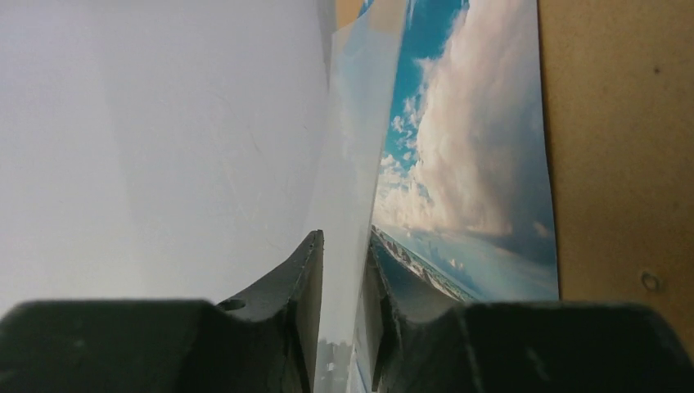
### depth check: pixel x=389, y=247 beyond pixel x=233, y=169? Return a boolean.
false

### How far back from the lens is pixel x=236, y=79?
~66.0 centimeters

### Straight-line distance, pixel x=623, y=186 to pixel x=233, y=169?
~66.4 centimeters

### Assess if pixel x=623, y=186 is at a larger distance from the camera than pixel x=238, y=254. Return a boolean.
false

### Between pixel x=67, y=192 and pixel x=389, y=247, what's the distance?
~64.3 centimeters

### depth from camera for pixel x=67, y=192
~64.2 centimeters

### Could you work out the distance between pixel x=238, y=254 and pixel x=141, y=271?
~18.5 centimeters

